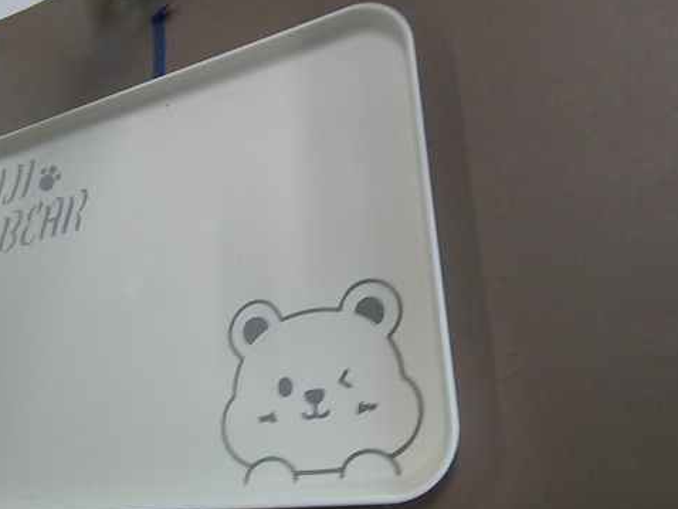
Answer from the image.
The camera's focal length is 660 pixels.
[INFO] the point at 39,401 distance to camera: 0.41 m
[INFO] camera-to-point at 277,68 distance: 0.41 m
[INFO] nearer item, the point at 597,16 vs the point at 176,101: the point at 597,16
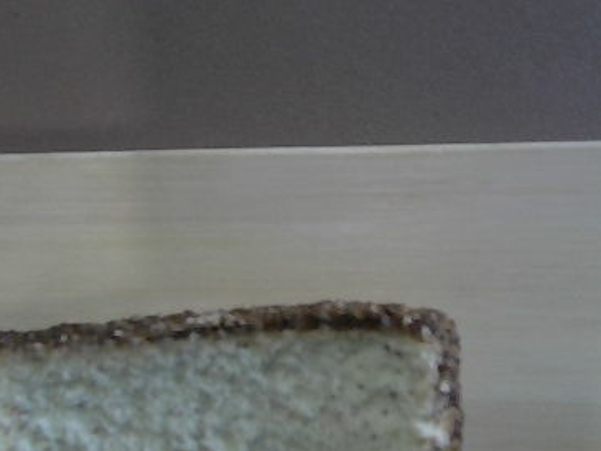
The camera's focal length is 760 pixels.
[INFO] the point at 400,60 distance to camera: 0.18 m
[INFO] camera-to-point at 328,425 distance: 0.15 m
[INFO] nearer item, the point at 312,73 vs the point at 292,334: the point at 292,334
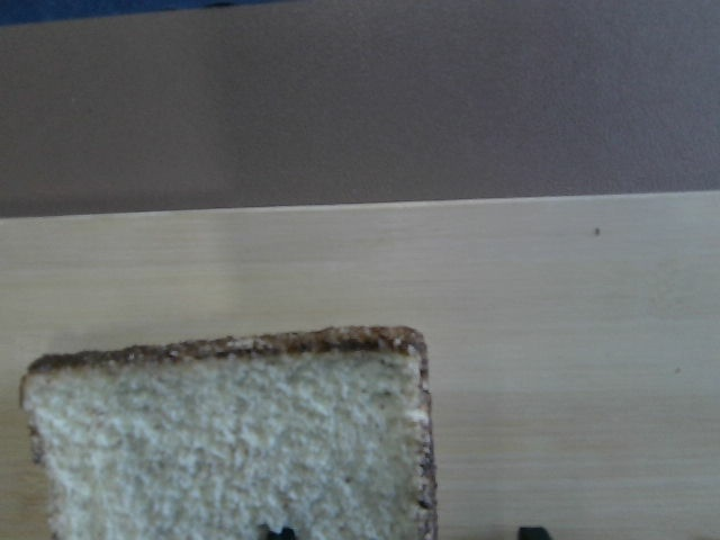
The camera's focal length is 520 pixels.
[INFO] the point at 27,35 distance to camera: 0.17 m
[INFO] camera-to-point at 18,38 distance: 0.17 m
